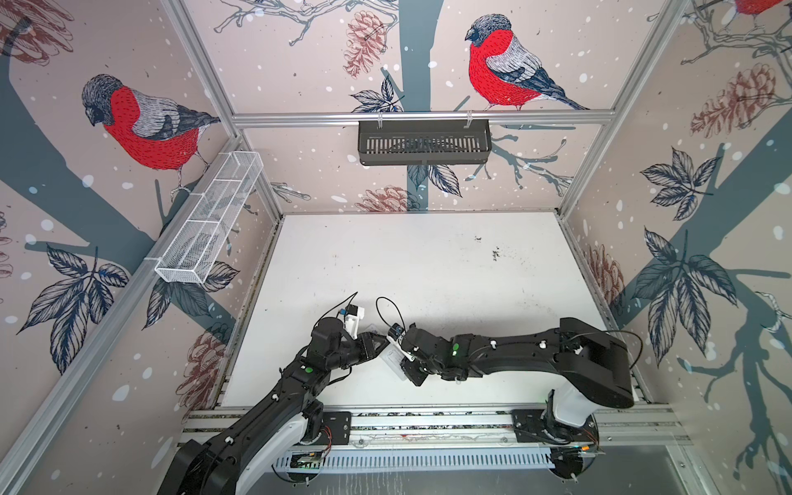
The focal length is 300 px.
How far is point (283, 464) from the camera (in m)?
0.710
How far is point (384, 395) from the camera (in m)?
0.800
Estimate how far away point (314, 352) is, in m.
0.658
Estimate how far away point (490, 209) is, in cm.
129.5
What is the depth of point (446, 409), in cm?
78.8
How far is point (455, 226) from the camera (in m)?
1.217
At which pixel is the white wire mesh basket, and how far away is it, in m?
(191, 252), 0.729 m
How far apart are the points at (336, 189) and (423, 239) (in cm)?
40.7
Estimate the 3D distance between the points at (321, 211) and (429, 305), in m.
0.644
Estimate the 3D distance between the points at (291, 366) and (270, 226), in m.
0.802
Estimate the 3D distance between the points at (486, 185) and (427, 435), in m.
0.880
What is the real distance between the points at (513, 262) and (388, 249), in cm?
46.2
